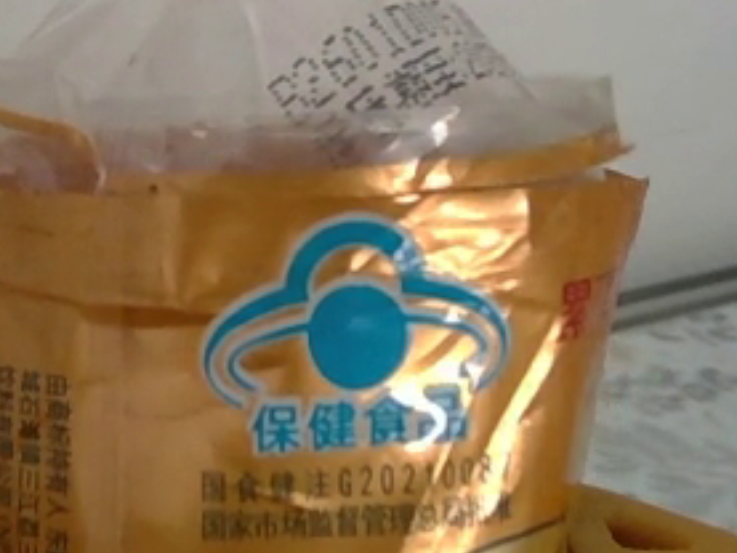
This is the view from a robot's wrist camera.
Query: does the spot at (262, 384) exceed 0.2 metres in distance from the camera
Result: no
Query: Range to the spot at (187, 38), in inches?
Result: 2.9 inches
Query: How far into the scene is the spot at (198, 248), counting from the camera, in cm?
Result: 6.2 centimetres
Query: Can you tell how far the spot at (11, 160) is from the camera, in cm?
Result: 6.9 centimetres
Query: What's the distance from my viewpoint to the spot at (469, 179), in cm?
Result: 6.8 centimetres
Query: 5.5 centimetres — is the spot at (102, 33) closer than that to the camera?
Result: no
